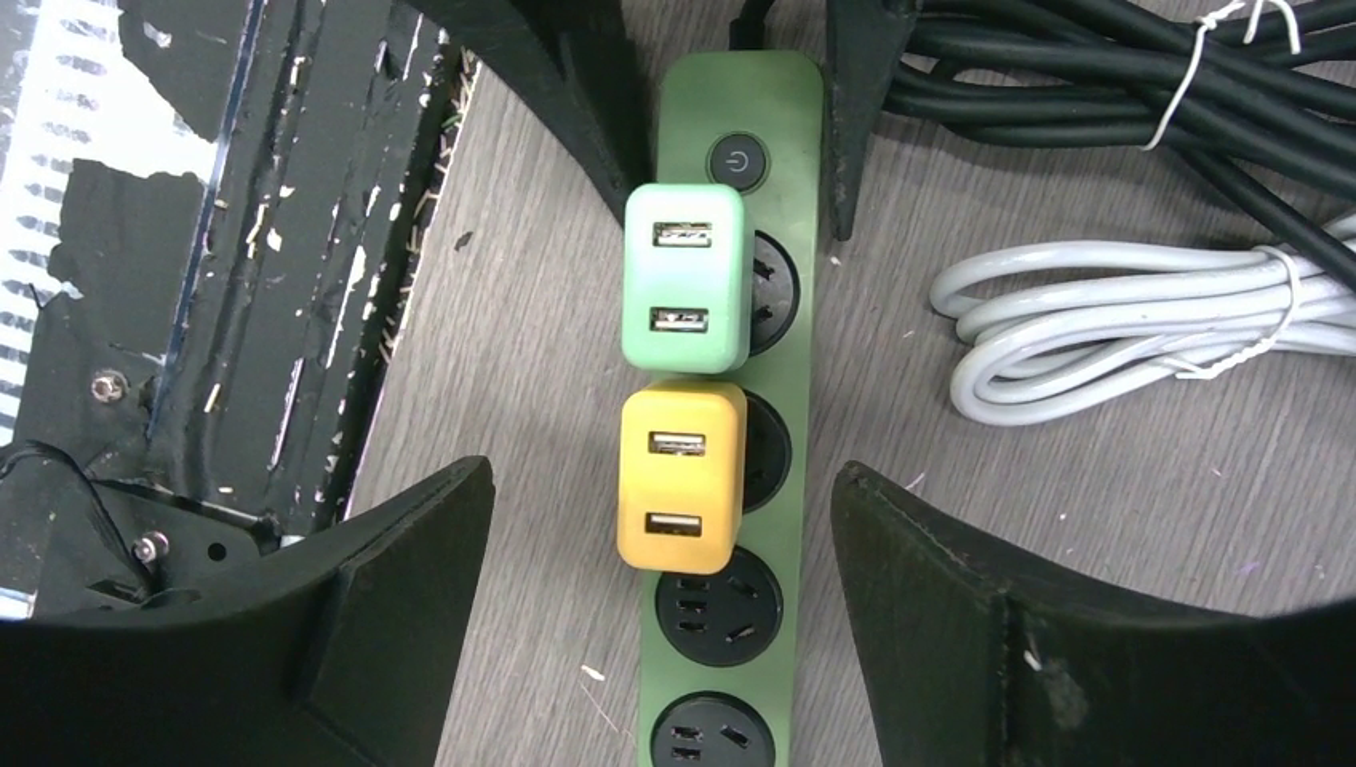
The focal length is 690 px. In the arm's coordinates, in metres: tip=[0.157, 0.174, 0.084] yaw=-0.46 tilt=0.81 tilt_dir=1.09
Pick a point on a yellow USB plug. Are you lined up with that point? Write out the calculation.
Yellow USB plug: at (680, 494)
Where the gripper would land if lowered straight down: (655, 474)
Gap right in the image: about 0.005 m
Gap up in the image: about -0.004 m
Image right, in the arm's axes = (cos(yaw), sin(yaw)) = (cos(-0.46), sin(-0.46)) = (0.896, -0.444)
Image up, in the arm's axes = (-sin(yaw), cos(yaw)) = (0.444, 0.896)
Move = gap right * image right + gap up * image up = 0.005 * (0.896, -0.444) + (-0.004) * (0.444, 0.896) = (0.003, -0.006) m
New position = tip + move = (0.157, 0.174) + (0.003, -0.006) = (0.160, 0.168) m
Distance to move = sqrt(0.003^2 + (-0.006)^2) = 0.007 m
Lined up (within 0.02 m)? 0.007 < 0.02, so yes
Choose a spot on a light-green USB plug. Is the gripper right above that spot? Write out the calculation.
Light-green USB plug: at (689, 230)
Where the gripper would land if lowered straight down: (655, 474)
Gap right in the image: about 0.007 m
Gap up in the image: about 0.053 m
Image right, in the arm's axes = (cos(yaw), sin(yaw)) = (cos(-0.46), sin(-0.46)) = (0.896, -0.444)
Image up, in the arm's axes = (-sin(yaw), cos(yaw)) = (0.444, 0.896)
Move = gap right * image right + gap up * image up = 0.007 * (0.896, -0.444) + 0.053 * (0.444, 0.896) = (0.030, 0.044) m
New position = tip + move = (0.157, 0.174) + (0.030, 0.044) = (0.187, 0.218) m
Distance to move = sqrt(0.030^2 + 0.044^2) = 0.053 m
Lined up (within 0.02 m)? 0.053 >= 0.02, so no
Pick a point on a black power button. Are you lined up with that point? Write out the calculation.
Black power button: at (736, 155)
Where the gripper would land if lowered straight down: (655, 474)
Gap right in the image: about 0.022 m
Gap up in the image: about 0.080 m
Image right, in the arm's axes = (cos(yaw), sin(yaw)) = (cos(-0.46), sin(-0.46)) = (0.896, -0.444)
Image up, in the arm's axes = (-sin(yaw), cos(yaw)) = (0.444, 0.896)
Move = gap right * image right + gap up * image up = 0.022 * (0.896, -0.444) + 0.080 * (0.444, 0.896) = (0.055, 0.062) m
New position = tip + move = (0.157, 0.174) + (0.055, 0.062) = (0.212, 0.236) m
Distance to move = sqrt(0.055^2 + 0.062^2) = 0.083 m
Lined up (within 0.02 m)? 0.083 >= 0.02, so no
